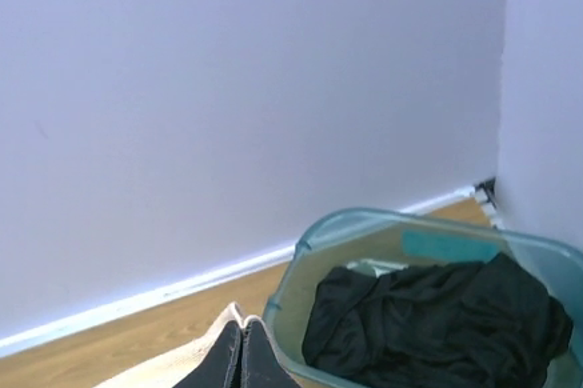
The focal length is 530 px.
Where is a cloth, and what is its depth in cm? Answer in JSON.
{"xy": [462, 340], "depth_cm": 59.4}
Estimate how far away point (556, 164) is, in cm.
58.7
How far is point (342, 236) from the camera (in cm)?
71.6
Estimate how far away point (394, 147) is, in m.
0.707
